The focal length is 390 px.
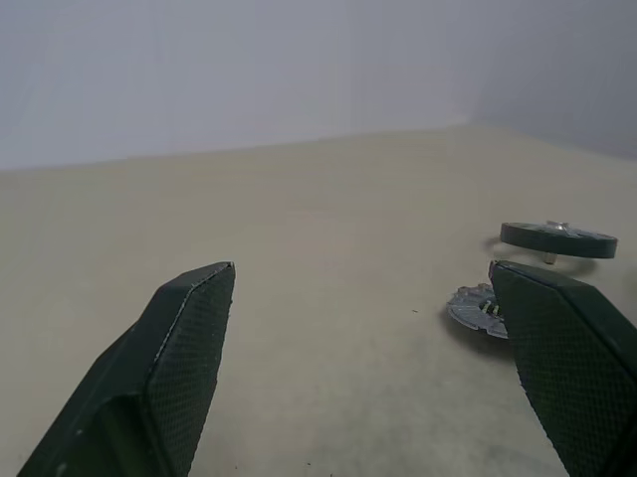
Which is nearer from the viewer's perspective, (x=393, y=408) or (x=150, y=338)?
(x=150, y=338)

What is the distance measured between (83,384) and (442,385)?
0.181m

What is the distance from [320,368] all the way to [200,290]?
14.6 centimetres

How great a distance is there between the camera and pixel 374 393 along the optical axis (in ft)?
0.645

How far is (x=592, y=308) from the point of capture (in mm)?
70

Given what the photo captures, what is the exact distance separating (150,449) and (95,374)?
0.049ft

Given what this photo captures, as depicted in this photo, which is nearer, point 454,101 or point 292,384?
point 292,384

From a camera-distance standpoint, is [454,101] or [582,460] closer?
[582,460]

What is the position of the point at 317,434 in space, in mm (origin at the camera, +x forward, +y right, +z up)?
(174, -1, -87)

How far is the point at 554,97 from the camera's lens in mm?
891

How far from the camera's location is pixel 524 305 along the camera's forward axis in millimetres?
87

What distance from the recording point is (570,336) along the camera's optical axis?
2.76 inches

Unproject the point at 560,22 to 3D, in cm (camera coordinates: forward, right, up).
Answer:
(85.3, 53.4, 48.4)

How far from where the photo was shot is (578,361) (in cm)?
6.8

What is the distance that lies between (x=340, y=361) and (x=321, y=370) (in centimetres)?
1.3

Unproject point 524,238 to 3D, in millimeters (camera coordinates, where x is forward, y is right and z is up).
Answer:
(293, 154, 1)

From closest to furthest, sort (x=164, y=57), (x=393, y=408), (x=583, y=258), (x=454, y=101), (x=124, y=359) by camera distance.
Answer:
(x=124, y=359)
(x=393, y=408)
(x=583, y=258)
(x=164, y=57)
(x=454, y=101)

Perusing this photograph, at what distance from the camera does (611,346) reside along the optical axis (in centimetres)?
6.2

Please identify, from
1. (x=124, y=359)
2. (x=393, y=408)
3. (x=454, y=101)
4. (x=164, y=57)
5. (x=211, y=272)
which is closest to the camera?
(x=124, y=359)

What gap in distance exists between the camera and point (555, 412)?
7.5 centimetres

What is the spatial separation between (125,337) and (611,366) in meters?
0.079

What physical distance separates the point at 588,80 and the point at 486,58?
0.835 ft

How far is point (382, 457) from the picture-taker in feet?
0.541
